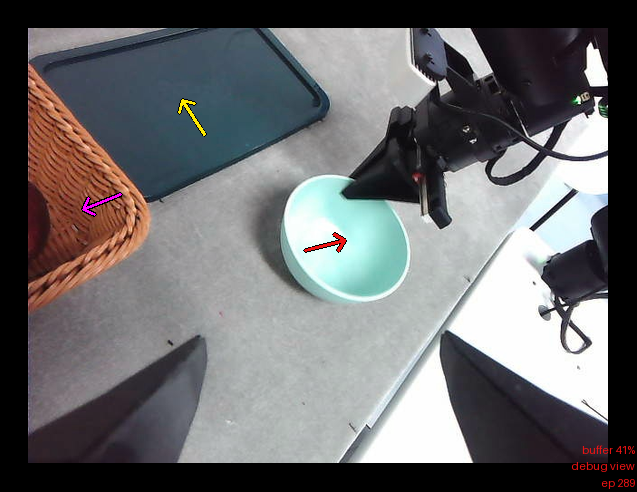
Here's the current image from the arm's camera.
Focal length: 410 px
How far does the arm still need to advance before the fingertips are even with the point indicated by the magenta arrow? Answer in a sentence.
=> Along where the gripper points, the separation between its tips and the point indicated by the magenta arrow is 18.4 centimetres.
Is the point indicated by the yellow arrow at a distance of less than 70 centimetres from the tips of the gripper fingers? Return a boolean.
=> true
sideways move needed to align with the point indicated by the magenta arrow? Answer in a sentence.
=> Measured sideways from the fingers, the position of the point indicated by the magenta arrow is 17.5 centimetres left.
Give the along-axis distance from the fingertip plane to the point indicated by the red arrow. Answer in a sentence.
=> The approach-axis offset between the TCP and the point indicated by the red arrow is 28.8 centimetres.
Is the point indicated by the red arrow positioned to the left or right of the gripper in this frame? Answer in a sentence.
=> To grasp the point indicated by the red arrow, the jaws have to slide right.
